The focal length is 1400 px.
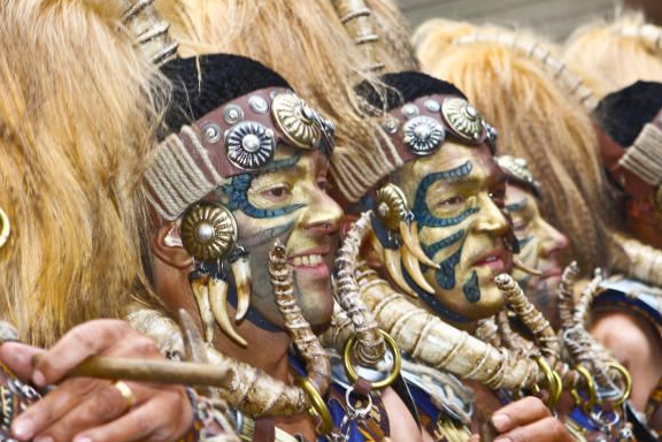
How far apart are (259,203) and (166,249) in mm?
176

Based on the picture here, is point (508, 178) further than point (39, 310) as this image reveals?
Yes

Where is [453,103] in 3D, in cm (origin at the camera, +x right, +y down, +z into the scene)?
(26, -25, 300)

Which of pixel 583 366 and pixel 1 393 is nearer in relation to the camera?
pixel 1 393

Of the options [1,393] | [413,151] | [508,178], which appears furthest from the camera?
[508,178]

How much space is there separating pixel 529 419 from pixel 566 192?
1.75 meters

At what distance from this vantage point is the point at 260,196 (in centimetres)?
233

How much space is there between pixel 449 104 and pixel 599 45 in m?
2.08

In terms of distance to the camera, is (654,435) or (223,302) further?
(654,435)

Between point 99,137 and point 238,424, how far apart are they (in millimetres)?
512

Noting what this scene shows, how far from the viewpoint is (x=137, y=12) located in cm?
252

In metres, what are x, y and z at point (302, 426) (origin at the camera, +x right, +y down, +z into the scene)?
(-0.05, 0.34, 2.33)

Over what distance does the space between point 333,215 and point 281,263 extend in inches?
5.2

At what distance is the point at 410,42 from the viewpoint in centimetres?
343

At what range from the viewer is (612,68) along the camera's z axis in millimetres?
4820

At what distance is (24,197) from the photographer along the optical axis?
219cm

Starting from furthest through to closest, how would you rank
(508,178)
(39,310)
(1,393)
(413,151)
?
(508,178)
(413,151)
(39,310)
(1,393)

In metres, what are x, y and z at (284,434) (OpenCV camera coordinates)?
(-0.07, 0.34, 2.24)

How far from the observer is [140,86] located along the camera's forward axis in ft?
7.70

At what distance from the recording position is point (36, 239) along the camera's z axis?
2177mm

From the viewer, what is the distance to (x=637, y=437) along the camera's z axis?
127 inches

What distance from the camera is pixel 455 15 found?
6138 mm

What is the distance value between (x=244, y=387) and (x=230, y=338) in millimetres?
145
